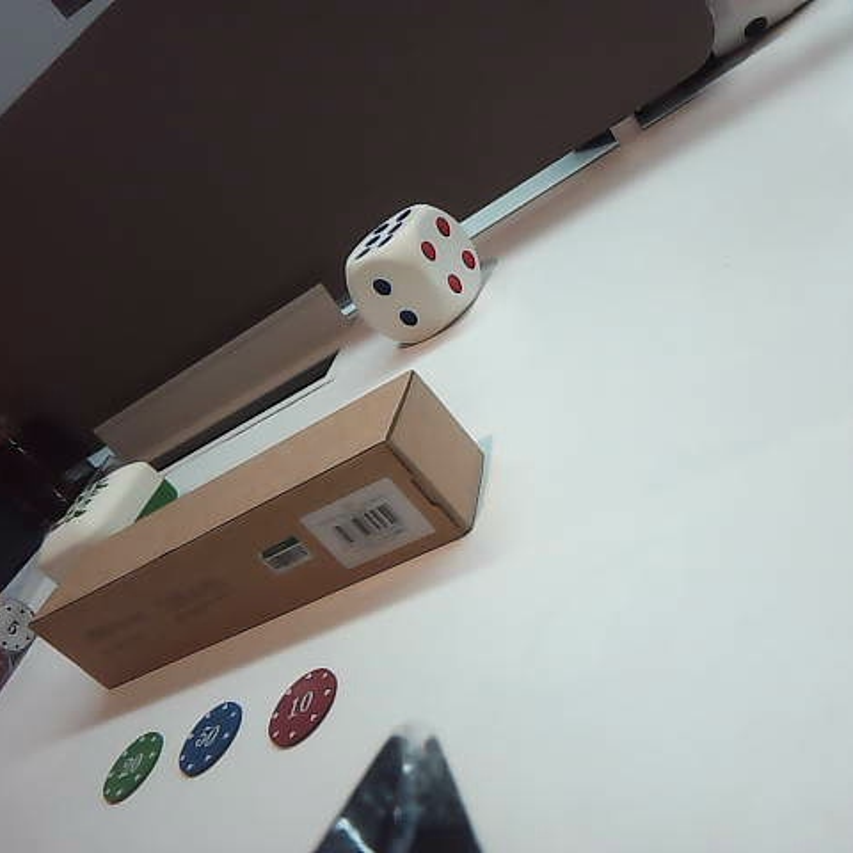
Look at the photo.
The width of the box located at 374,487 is 8.8 centimeters.
